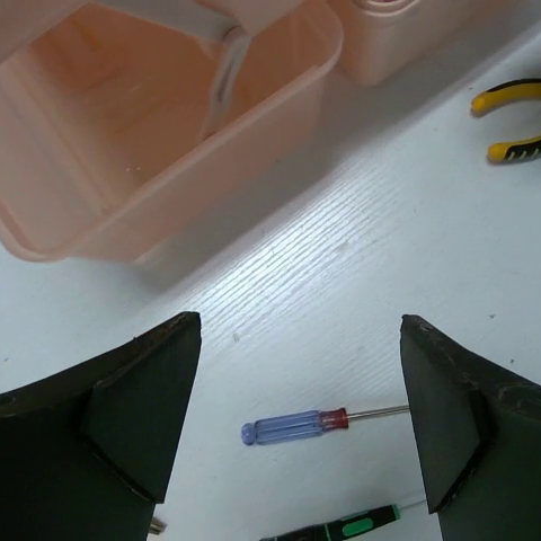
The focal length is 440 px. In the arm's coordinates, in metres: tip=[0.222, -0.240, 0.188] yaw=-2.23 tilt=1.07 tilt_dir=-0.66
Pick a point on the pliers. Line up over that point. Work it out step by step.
Pliers: pixel (523, 89)
Going straight down, the gripper lands at: (305, 342)
Error right in the image ≈ 0.164 m
Error up in the image ≈ 0.190 m
Image right, in the arm's axes = (cos(yaw), sin(yaw)) = (cos(-2.23), sin(-2.23)) = (-0.612, -0.790)
Image up, in the arm's axes = (-sin(yaw), cos(yaw)) = (0.790, -0.612)
Move = error right × image right + error up × image up = 0.164 × (-0.612, -0.790) + 0.190 × (0.790, -0.612) = (0.050, -0.246) m
New position = tip + move = (0.222, -0.240) + (0.050, -0.246) = (0.272, -0.486) m
Distance to move = √(0.050² + (-0.246)²) = 0.251 m
Lined up already (within 0.02 m)? 0.251 ≥ 0.02, so no
